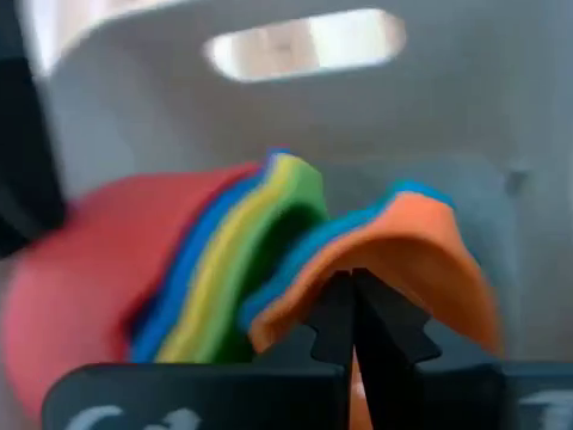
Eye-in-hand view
Q: i need the depth for the spot at (x=127, y=323)
A: About 8.3 cm
Q: In this picture, how far from the camera is the spot at (x=349, y=325)?
A: About 7.0 cm
Q: Please tell me the depth of the spot at (x=84, y=293) as seen from the camera.
A: About 8.6 cm
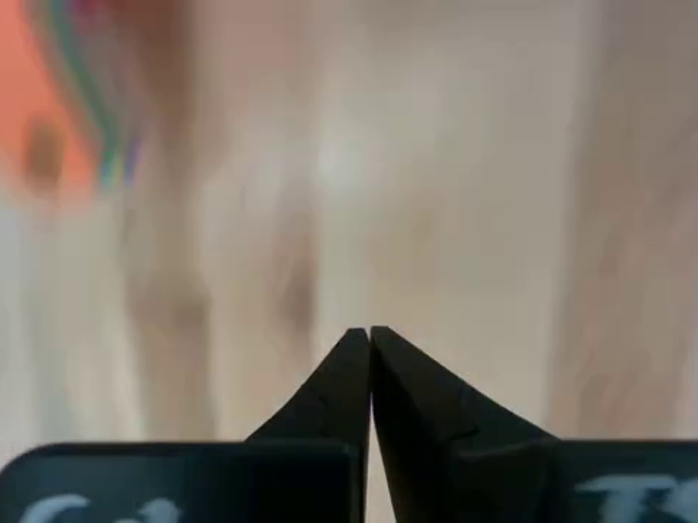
Q: i need the depth for the spot at (x=332, y=77)
A: About 16.3 cm
Q: In this picture, how far from the camera is the spot at (x=512, y=202)?
A: About 16.5 cm
Q: Please tell me the depth of the spot at (x=563, y=191) as seen from the camera.
A: About 16.2 cm
